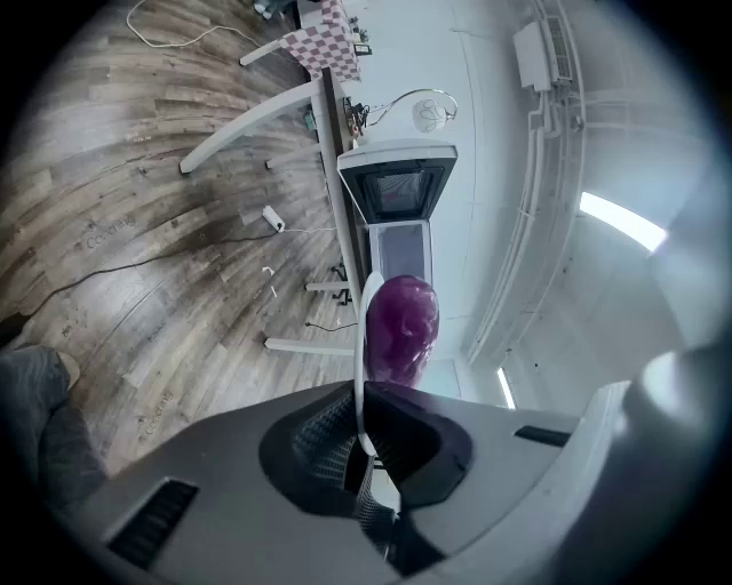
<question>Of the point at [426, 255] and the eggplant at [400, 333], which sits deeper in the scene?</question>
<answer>point at [426, 255]</answer>
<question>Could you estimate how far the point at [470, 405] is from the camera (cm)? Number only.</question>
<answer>6.2</answer>
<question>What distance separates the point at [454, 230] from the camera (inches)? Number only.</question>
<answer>98.1</answer>
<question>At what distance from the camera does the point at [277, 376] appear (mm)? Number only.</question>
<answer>1104</answer>
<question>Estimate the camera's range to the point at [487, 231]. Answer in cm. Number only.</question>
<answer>241.6</answer>
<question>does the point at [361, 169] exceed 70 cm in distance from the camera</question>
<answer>no</answer>
